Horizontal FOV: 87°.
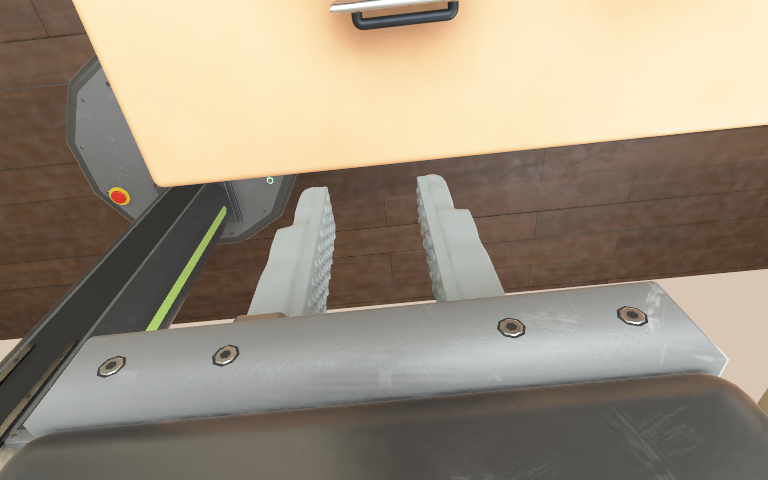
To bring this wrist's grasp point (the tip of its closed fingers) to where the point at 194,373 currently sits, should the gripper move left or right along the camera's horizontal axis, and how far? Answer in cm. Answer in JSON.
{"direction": "left", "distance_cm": 2.9}

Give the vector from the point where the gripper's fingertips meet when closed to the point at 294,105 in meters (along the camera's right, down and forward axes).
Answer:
(-0.080, -0.111, 0.219)

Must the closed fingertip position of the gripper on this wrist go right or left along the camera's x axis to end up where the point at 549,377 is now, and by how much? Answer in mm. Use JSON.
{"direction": "right", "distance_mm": 29}

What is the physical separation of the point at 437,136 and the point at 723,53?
10.39 inches

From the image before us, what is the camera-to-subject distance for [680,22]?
352 mm

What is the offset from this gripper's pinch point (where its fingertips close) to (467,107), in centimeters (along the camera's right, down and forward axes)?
(8.3, -11.1, 22.4)

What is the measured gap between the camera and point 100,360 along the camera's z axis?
2.93 inches

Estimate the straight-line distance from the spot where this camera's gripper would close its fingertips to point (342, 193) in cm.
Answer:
115.3

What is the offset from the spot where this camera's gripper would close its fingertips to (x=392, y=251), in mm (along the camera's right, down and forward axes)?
(34, 55, 1268)

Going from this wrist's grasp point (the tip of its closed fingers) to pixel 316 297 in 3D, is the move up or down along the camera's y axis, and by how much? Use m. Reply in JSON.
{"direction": "down", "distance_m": 0.031}

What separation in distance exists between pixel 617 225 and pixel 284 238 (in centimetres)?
151.8

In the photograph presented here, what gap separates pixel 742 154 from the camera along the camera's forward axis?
1265 millimetres

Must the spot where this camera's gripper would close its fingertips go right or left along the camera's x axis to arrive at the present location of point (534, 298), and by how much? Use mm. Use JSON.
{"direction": "right", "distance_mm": 32}

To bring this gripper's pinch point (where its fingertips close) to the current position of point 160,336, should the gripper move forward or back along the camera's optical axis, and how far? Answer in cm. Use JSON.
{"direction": "back", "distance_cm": 8.5}

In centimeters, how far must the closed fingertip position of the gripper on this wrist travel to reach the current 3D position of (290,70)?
25.7

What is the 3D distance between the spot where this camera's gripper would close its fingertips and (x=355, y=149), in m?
0.257

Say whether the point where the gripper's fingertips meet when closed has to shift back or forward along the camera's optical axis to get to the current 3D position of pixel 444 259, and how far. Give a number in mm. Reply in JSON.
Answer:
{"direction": "back", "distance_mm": 52}

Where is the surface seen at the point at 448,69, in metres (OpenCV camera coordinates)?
(0.058, -0.154, 0.368)

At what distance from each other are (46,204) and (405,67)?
4.698 feet

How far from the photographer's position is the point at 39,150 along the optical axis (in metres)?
1.196
